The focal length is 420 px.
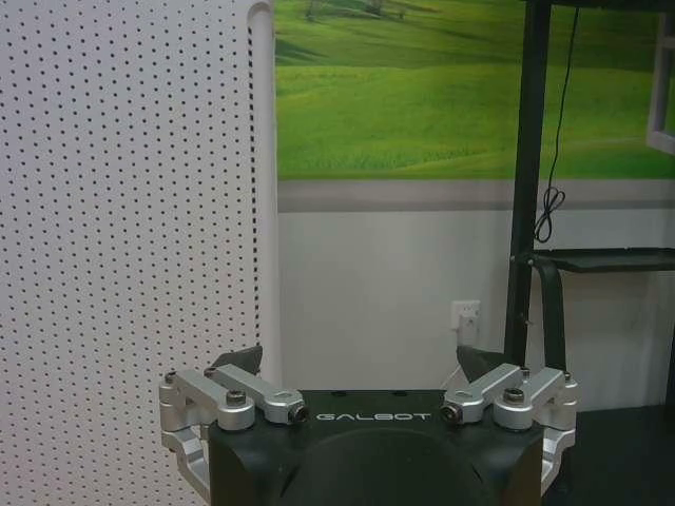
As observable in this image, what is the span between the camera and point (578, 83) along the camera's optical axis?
1117 millimetres

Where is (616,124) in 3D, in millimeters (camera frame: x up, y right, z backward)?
(377, 773, -1148)

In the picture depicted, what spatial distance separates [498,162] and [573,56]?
13.48 inches

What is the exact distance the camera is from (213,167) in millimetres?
559

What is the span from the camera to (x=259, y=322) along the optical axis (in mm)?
606

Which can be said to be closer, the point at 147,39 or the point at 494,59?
the point at 147,39

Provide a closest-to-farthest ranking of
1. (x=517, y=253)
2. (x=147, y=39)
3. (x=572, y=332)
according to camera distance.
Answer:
(x=147, y=39) → (x=517, y=253) → (x=572, y=332)

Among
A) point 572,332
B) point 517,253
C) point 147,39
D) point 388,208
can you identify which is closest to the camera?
point 147,39

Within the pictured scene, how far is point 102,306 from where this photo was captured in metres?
0.572

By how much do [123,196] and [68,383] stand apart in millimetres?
279

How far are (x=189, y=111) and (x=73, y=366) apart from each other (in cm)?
39.1

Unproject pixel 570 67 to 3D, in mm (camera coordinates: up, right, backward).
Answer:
(517, 621, -1108)

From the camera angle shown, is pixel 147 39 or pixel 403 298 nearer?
pixel 147 39

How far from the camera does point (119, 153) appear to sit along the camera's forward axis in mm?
543

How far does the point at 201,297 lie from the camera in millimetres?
586

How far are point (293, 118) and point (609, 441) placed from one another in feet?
3.884

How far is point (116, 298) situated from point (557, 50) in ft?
3.939

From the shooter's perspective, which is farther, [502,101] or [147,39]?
[502,101]

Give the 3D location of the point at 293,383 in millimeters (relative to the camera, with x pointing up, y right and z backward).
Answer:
(-348, -128, -1170)

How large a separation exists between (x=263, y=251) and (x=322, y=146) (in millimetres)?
564

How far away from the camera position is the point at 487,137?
1117 mm

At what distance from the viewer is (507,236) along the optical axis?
1169mm

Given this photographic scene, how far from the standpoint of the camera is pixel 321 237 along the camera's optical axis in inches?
43.85
